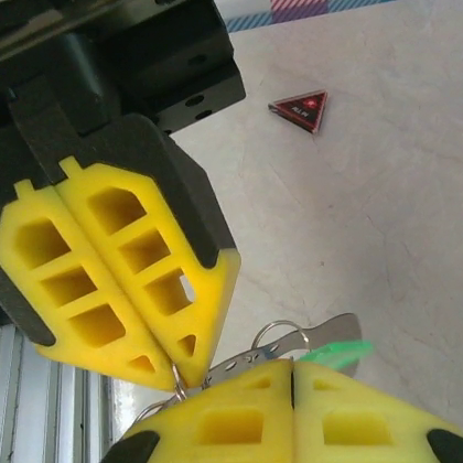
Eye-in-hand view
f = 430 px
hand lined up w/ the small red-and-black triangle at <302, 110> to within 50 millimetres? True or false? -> true
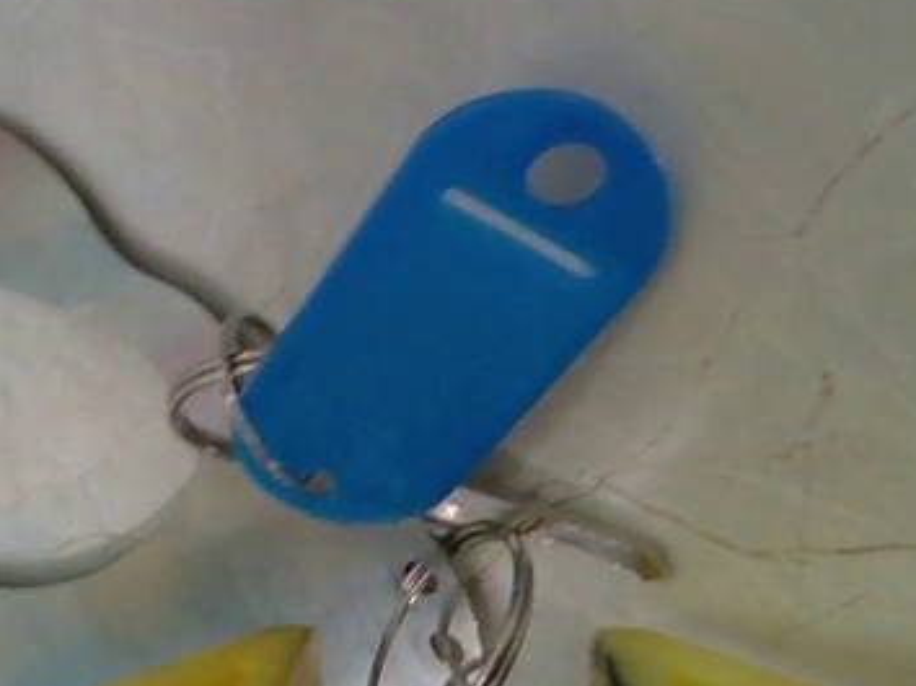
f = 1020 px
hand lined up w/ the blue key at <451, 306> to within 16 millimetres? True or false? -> false
